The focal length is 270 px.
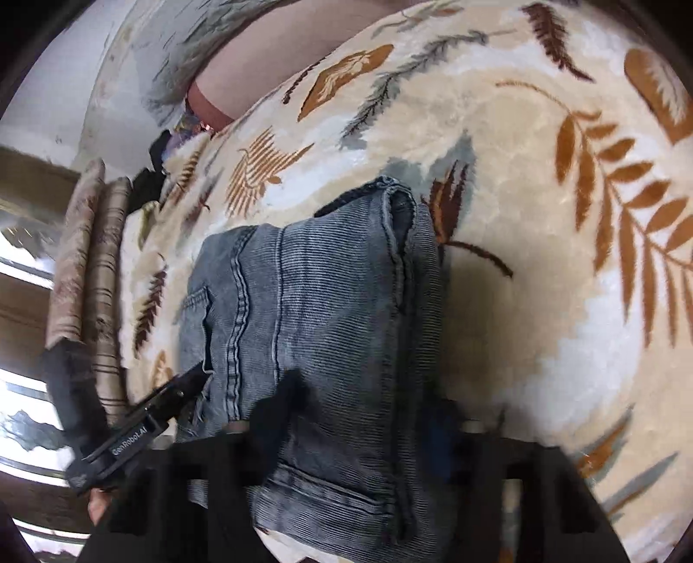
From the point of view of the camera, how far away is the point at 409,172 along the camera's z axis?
15.6 cm

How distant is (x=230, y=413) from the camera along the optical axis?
0.452ft

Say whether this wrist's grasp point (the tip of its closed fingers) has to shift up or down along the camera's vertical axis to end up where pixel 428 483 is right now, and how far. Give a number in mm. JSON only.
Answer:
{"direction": "down", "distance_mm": 39}

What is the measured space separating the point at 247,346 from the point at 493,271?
0.133m

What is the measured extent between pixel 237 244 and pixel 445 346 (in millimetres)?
140

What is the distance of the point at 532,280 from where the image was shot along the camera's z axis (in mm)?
97

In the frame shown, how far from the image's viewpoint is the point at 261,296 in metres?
0.141

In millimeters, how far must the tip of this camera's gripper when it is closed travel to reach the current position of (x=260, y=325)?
57

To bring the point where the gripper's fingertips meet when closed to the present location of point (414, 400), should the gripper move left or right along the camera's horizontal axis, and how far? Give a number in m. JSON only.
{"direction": "right", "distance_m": 0.025}

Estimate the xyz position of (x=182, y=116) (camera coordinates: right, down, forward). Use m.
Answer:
(-0.453, -0.506, 0.472)

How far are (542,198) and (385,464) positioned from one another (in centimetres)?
13.8

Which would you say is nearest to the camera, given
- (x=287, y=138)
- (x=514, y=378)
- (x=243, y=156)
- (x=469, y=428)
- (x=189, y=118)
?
(x=469, y=428)

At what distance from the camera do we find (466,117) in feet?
0.397

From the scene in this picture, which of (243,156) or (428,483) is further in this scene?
(243,156)

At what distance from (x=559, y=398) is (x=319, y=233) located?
5.26 inches

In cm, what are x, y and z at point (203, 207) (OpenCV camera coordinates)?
(-24.0, -15.8, 36.4)

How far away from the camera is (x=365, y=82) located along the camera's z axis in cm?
21.2

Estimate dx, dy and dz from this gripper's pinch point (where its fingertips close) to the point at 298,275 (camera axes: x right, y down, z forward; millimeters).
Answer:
(-27, -51, 0)

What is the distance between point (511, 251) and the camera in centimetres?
10.6

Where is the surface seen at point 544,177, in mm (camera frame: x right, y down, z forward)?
(91, -60, 90)

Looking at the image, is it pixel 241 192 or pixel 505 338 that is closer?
pixel 505 338

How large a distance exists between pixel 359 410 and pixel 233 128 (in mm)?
575

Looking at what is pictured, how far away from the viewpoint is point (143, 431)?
0.116m

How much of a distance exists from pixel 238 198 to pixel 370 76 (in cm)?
21.6

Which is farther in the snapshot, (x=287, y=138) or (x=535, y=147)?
(x=287, y=138)

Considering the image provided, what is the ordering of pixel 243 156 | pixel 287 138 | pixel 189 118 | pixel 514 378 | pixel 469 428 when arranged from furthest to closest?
pixel 189 118, pixel 243 156, pixel 287 138, pixel 514 378, pixel 469 428

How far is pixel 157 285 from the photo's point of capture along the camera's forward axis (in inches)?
16.08
